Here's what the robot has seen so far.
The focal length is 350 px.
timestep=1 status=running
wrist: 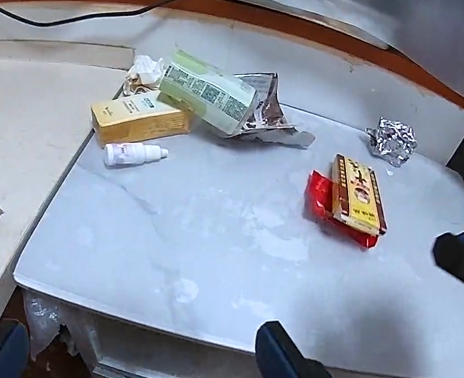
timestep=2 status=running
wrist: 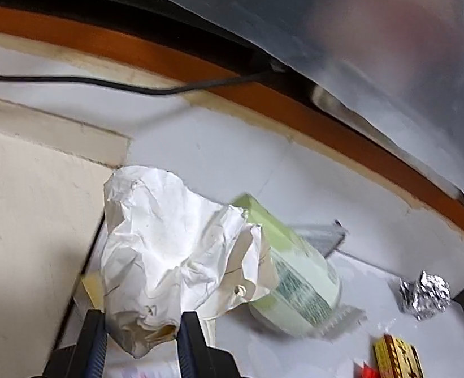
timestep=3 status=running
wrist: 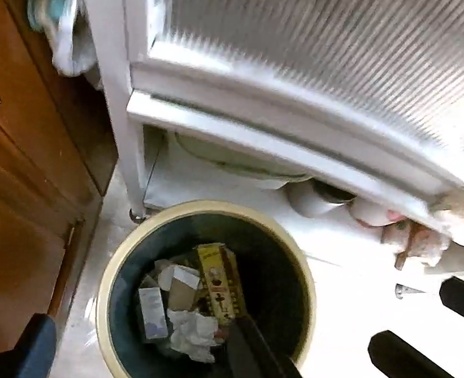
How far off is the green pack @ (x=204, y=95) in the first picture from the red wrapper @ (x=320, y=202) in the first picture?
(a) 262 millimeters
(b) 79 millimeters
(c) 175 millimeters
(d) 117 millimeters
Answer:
(c)
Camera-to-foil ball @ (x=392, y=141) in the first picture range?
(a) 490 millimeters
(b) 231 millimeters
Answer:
(a)
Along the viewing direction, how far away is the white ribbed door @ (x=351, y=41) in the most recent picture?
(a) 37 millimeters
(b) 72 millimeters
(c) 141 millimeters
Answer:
(c)
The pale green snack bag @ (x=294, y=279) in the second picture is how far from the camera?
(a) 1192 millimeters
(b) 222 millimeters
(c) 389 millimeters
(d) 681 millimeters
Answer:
(b)
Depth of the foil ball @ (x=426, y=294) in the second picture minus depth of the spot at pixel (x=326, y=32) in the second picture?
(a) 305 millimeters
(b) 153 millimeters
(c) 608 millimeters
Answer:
(b)
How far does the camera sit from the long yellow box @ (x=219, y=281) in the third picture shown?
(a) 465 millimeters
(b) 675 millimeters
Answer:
(a)
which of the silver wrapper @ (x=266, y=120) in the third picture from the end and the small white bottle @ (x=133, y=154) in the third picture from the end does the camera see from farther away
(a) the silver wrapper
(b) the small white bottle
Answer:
(a)
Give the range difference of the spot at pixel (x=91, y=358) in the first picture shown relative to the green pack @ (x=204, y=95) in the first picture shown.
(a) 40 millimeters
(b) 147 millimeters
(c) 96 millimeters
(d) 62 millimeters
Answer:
(c)
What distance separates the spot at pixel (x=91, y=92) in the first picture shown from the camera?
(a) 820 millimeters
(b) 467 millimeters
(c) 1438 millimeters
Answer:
(b)
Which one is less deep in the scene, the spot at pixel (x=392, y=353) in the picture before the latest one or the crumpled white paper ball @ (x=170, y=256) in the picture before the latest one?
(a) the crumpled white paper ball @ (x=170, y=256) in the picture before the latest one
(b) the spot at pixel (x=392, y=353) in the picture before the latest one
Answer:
(a)
